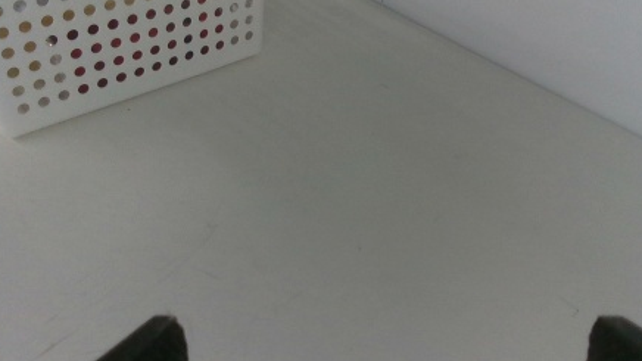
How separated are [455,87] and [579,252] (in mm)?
212

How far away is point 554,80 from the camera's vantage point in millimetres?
620

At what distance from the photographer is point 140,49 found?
550 mm

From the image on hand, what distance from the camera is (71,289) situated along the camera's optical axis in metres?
0.42

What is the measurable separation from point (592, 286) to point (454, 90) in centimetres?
23.8

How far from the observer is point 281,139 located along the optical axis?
545 millimetres

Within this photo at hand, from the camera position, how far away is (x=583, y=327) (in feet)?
1.33

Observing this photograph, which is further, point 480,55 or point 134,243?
point 480,55

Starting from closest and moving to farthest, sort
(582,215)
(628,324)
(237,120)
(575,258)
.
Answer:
(628,324) < (575,258) < (582,215) < (237,120)

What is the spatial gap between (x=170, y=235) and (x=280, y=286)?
0.09 m

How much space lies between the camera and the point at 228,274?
17.11 inches

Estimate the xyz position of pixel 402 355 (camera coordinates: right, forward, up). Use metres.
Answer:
(0.048, 0.390, -0.103)

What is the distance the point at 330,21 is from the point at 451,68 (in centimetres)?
14.5

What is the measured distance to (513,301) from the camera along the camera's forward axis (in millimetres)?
421

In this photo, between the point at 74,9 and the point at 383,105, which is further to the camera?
the point at 383,105

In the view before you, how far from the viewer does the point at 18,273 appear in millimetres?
432

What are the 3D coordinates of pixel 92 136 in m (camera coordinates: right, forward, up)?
(-0.181, 0.539, 0.035)

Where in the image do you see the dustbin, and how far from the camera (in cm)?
(105,13), 50.9 cm
